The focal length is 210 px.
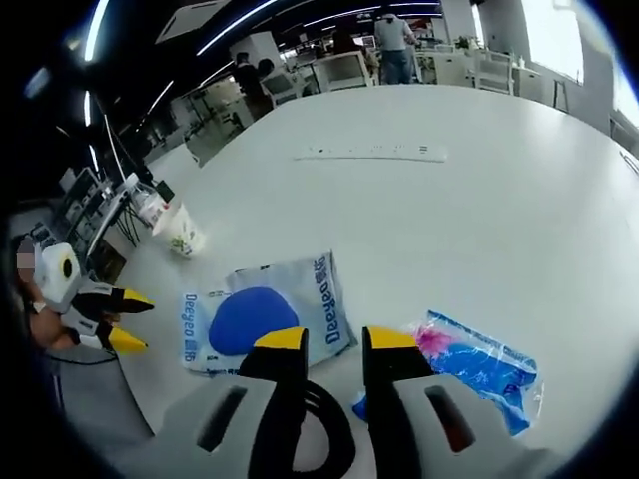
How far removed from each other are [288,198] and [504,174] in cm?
34.3

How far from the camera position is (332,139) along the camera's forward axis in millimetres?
422

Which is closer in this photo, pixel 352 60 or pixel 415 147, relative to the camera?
pixel 415 147

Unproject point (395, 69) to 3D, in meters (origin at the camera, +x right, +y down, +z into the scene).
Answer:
(0.787, -1.918, 1.826)

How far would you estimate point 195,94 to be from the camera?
3341 mm

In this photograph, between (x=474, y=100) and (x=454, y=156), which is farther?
(x=474, y=100)

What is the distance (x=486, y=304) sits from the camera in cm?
14.1

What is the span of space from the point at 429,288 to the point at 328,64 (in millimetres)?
2059

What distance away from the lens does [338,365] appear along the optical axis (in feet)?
0.493

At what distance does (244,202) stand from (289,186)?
0.090 m

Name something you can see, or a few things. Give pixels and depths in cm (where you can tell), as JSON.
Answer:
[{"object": "cup", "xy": [183, 232], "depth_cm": 26.7}, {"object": "pouch", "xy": [265, 314], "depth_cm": 18.9}, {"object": "cable", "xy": [342, 436]}, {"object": "strip", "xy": [374, 153], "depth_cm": 33.9}, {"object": "tissue pack", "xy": [479, 364], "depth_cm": 10.3}]

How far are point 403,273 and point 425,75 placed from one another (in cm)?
316.2

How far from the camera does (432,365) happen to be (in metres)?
0.116

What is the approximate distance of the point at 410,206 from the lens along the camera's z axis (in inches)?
9.47

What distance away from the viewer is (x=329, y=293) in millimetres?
176

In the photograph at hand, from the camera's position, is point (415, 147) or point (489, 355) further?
point (415, 147)

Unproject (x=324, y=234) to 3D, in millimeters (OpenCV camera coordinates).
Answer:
(-4, 1, 251)

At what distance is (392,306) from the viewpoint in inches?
6.76
